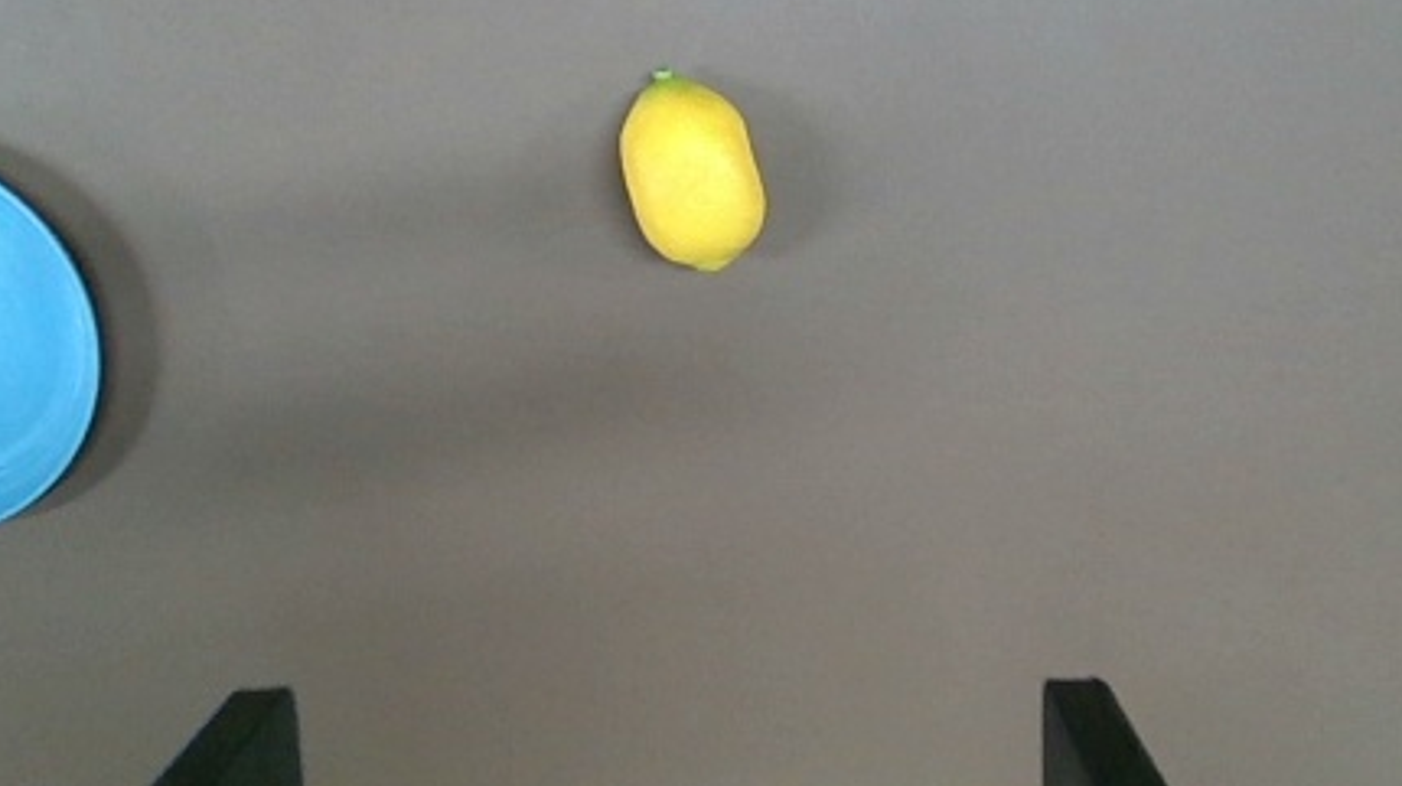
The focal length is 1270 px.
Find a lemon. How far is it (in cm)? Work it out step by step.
Pixel: (696, 187)
Edge pixels: (664, 74), (717, 269)
Size in pixels = √((717 - 664)² + (269 - 74)²) = 202 px
Real size ≈ 9.1 cm
Depth = focal length × real size / size in pixels = 1270 × 9.1 / 202 = 57.2 cm
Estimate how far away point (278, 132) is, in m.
0.60
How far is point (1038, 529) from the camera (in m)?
0.65
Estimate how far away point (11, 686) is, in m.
0.66
